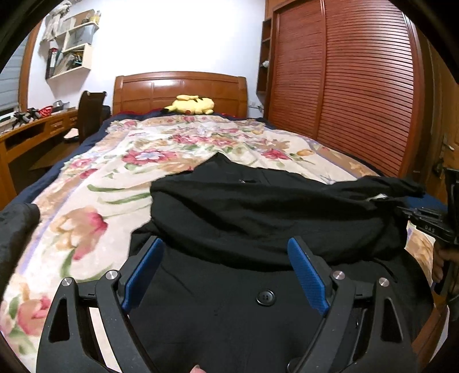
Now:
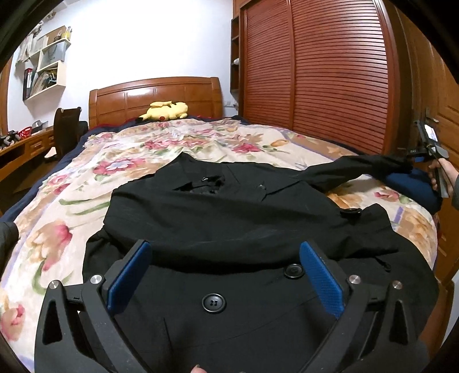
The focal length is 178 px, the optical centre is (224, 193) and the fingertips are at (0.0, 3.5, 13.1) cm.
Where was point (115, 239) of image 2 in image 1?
[166, 234]
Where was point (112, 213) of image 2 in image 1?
[159, 207]
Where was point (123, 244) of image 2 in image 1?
[176, 239]
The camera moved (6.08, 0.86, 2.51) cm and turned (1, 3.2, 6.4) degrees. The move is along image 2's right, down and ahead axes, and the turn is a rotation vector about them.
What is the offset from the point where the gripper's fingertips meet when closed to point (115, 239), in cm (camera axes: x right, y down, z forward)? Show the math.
In image 1: (166, 234)
Lens distortion: too large to triangulate
Depth by eye ≈ 20.3 cm
Right of the camera ≈ -14.9 cm
Down from the camera ≈ 6.3 cm
From the fingertips = (right, down, depth) - fingertips = (-14.9, 6.3, 20.3) - (0.0, 3.5, 13.1) = (-14.9, 2.8, 7.2) cm
Between the fingers? no
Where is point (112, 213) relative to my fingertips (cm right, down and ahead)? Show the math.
In image 1: (159, 207)
Lens distortion: too large to triangulate
Depth by eye ≈ 23.9 cm
Right of the camera ≈ -17.6 cm
Down from the camera ≈ 3.1 cm
From the fingertips = (right, down, depth) - fingertips = (-17.6, 3.1, 23.9) - (0.0, 3.5, 13.1) = (-17.6, -0.4, 10.8) cm
Between the fingers? no
